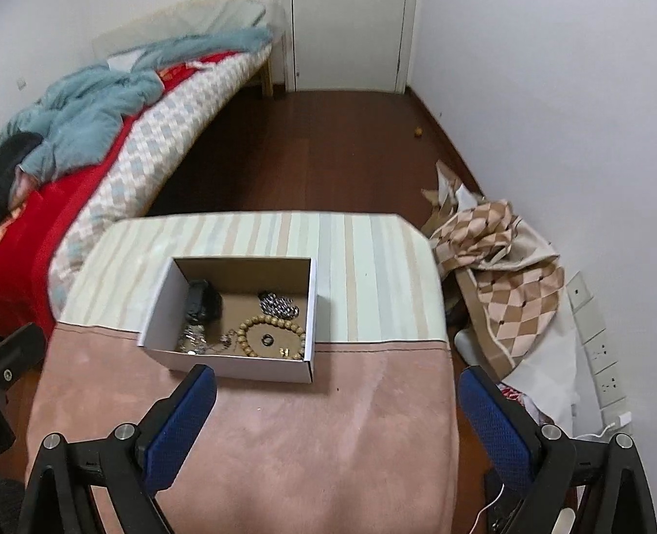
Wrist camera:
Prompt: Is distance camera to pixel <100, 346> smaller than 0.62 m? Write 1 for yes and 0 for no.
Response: 1

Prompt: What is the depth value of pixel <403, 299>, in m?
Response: The depth is 0.367 m.

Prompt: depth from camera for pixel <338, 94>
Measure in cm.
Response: Approximately 196.0 cm.

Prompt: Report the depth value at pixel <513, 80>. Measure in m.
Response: 0.743 m, roughly.

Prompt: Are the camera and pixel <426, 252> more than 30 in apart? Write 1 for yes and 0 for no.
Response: 0

